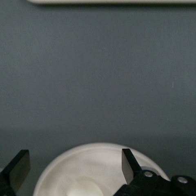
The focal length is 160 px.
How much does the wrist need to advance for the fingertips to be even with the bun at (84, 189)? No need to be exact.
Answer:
About 7 cm
